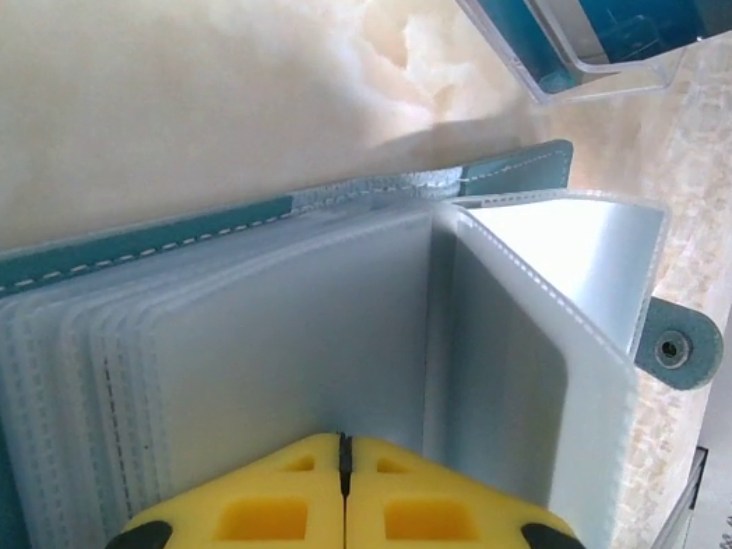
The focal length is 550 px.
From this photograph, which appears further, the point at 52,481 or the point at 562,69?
the point at 562,69

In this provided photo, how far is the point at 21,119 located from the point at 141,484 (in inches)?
1.75

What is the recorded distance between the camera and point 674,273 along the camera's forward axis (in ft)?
1.069

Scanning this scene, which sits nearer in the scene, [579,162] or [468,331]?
[468,331]

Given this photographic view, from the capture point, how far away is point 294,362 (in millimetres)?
78

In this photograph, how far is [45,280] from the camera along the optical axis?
6.4 centimetres

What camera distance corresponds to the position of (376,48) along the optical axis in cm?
10.1

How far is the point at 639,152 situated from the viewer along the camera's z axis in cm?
23.0

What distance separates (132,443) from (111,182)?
3.3 cm

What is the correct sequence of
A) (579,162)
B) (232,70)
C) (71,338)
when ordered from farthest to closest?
1. (579,162)
2. (232,70)
3. (71,338)

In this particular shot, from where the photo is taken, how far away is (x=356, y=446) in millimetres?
85

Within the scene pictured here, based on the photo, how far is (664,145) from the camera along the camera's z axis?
0.253 metres

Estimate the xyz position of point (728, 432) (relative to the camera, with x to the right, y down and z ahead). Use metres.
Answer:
(0.407, 0.177, 0.633)

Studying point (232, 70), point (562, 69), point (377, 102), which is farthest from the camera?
point (562, 69)

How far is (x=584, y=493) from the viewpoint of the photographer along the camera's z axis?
0.072 meters

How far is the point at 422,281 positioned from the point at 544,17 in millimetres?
68

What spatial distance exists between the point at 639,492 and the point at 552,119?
0.340 metres

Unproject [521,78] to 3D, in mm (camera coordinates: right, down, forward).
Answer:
(41, -51, 144)

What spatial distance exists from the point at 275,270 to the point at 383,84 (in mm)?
51

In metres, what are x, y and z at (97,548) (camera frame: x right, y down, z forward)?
(-0.031, 0.032, 0.063)

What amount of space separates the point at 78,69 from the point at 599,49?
117 millimetres

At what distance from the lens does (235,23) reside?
0.079 metres
